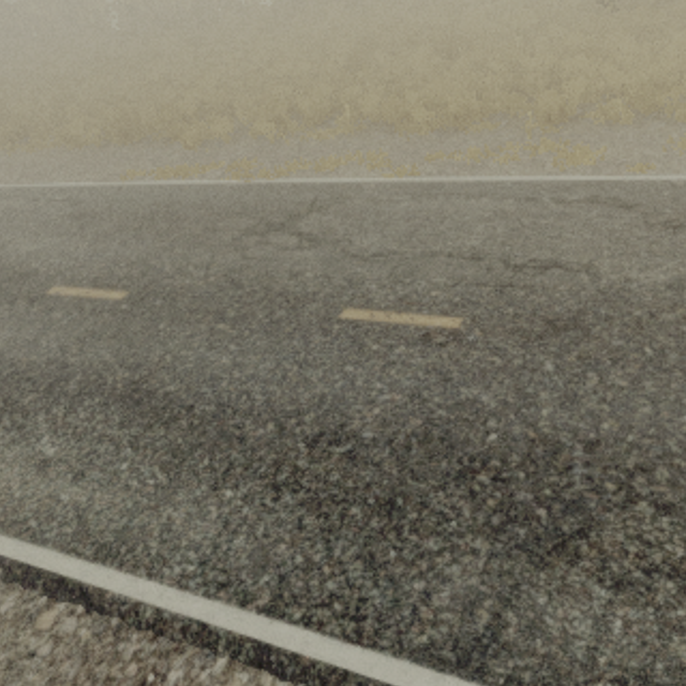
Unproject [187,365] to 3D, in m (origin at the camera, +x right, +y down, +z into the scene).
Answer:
(-1.72, 0.26, 8.15)

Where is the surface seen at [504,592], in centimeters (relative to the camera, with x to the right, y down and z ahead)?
(118, 180, 481)

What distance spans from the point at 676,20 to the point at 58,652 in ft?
50.5

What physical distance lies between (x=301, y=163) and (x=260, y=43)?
8.63 m

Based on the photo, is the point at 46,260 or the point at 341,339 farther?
the point at 46,260

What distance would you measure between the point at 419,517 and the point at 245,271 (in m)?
5.07

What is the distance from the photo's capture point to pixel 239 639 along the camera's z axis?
528 cm

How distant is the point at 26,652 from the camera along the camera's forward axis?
5.95 m

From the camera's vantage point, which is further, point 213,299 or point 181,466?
point 213,299

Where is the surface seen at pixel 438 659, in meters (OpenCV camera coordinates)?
(0.67, 2.17, 4.62)

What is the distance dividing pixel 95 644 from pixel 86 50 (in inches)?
984

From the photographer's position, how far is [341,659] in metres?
4.86

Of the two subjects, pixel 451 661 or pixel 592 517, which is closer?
pixel 451 661

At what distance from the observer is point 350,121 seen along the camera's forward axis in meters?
14.1

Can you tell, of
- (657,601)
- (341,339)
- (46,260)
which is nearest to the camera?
(657,601)

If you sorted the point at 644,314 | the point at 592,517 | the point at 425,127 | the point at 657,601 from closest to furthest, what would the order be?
the point at 657,601 < the point at 592,517 < the point at 644,314 < the point at 425,127

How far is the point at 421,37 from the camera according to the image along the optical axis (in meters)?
17.0

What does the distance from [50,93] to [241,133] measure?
9080 millimetres

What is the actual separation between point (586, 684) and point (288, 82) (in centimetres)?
1558

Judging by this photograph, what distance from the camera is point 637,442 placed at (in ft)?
17.7

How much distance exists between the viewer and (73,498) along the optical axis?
23.0 feet

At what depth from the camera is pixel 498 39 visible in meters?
15.9

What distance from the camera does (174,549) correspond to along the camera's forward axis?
611 centimetres
